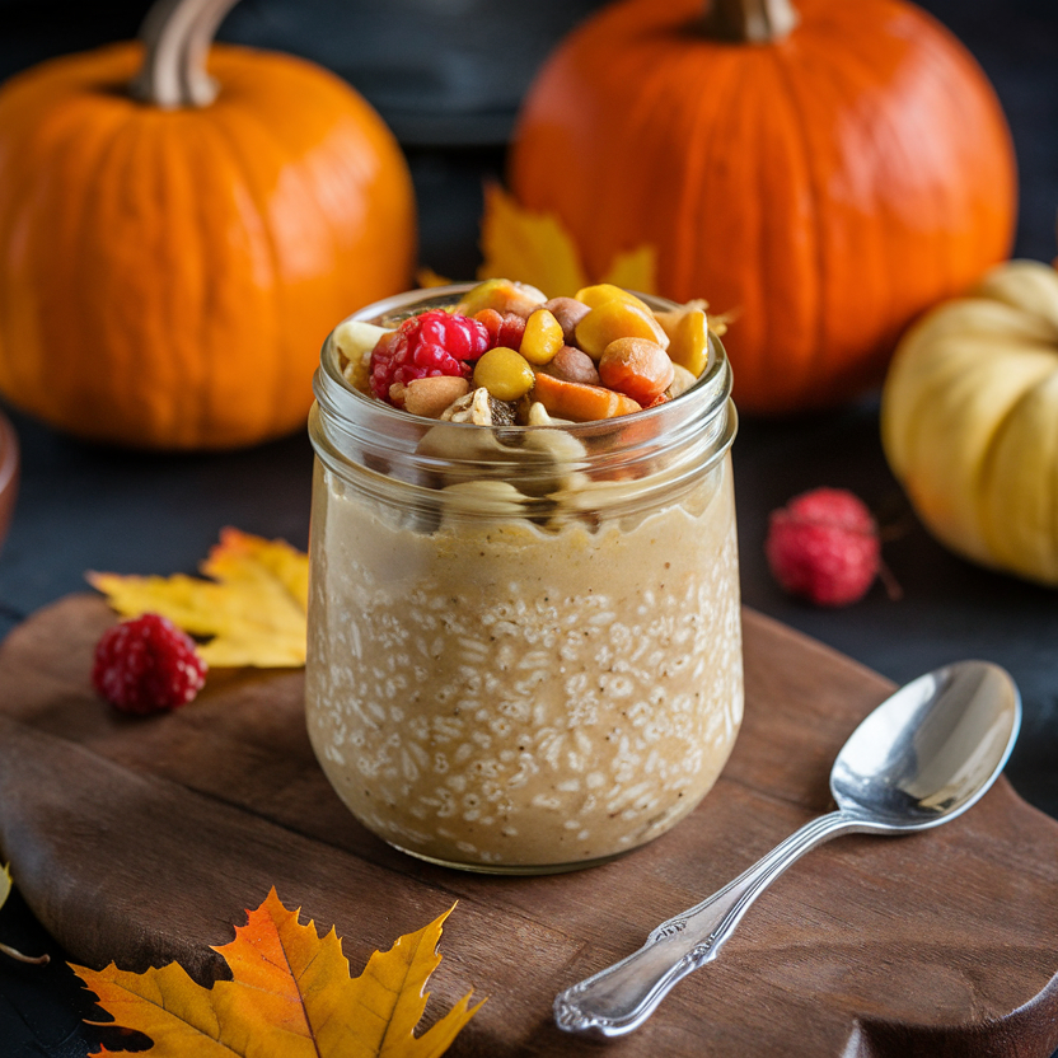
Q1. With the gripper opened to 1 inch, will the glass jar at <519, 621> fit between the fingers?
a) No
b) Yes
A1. a)

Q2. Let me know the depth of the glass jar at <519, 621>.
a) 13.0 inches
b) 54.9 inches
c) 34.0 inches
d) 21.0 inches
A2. a)

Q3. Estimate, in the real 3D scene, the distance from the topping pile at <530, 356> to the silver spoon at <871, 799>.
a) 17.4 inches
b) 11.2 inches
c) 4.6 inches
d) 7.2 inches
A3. c)

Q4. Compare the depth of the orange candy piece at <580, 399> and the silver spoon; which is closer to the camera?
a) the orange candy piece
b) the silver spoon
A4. a)

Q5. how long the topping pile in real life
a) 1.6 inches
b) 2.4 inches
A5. b)

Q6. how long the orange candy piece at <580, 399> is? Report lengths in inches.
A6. 0.7 inches

